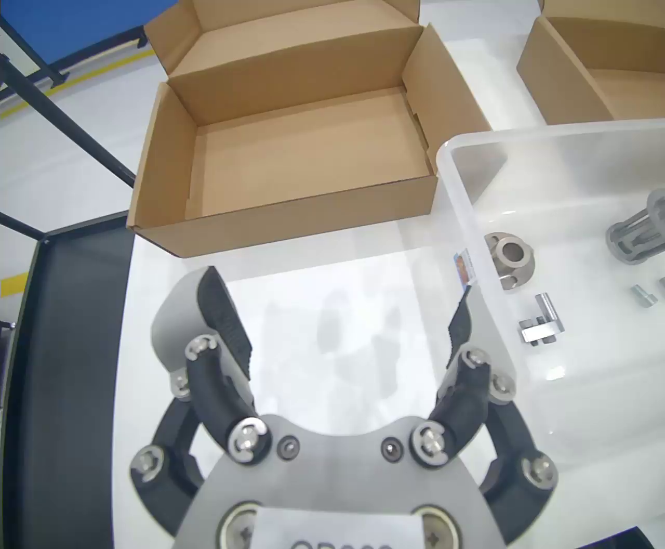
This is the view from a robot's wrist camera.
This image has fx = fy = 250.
Question: How far from the camera would you say the spot at pixel (391, 91) is in centimetres?
Answer: 32.5 cm

Question: Check whether the spot at pixel (464, 105) lies at a greater depth than the spot at pixel (503, 62).
Answer: No

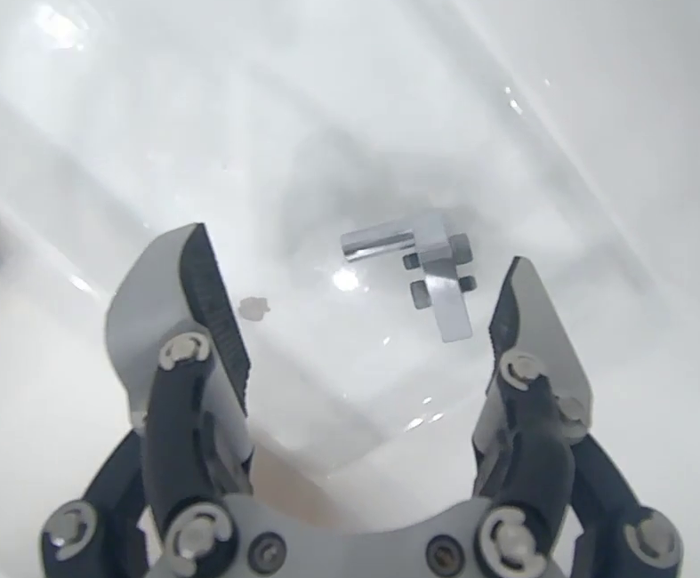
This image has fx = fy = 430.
Question: How far from the camera would you say the spot at pixel (422, 317) is in centimetres?
Answer: 16.5 cm

Question: Check whether the spot at pixel (1, 380) lies at a greater depth than the spot at pixel (31, 196).
Answer: Yes

